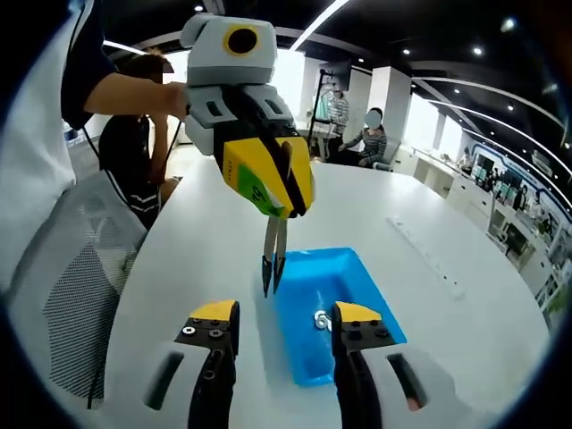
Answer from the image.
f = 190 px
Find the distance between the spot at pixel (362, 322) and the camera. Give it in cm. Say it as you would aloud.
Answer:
eight centimetres
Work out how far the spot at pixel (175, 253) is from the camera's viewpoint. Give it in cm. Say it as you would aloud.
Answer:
twenty-seven centimetres
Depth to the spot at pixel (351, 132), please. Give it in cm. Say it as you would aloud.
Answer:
three hundred ninety-three centimetres
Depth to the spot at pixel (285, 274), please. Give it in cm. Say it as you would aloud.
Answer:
twenty-six centimetres
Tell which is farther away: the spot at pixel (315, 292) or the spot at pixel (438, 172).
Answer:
the spot at pixel (438, 172)
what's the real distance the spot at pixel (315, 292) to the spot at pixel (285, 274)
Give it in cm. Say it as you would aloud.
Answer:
five centimetres
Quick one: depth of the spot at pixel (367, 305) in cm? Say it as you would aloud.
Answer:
twenty-one centimetres
